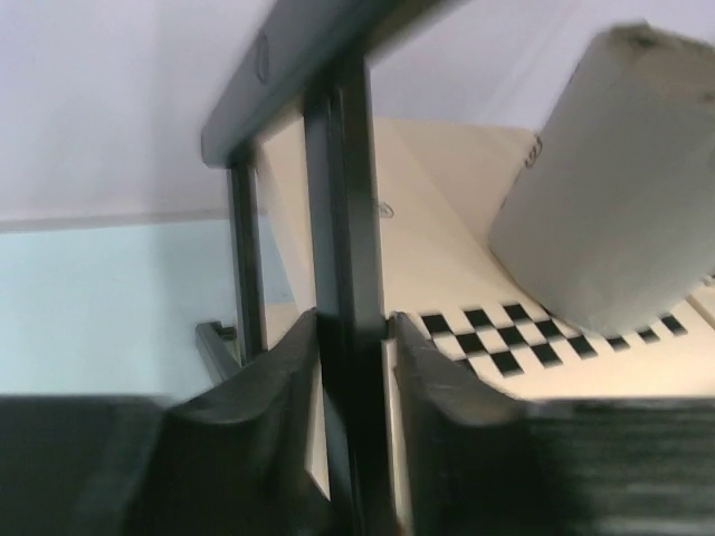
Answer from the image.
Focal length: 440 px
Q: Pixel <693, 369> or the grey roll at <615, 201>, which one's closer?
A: grey roll at <615, 201>
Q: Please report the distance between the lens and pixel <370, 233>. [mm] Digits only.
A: 125
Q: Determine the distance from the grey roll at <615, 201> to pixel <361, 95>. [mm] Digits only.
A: 126
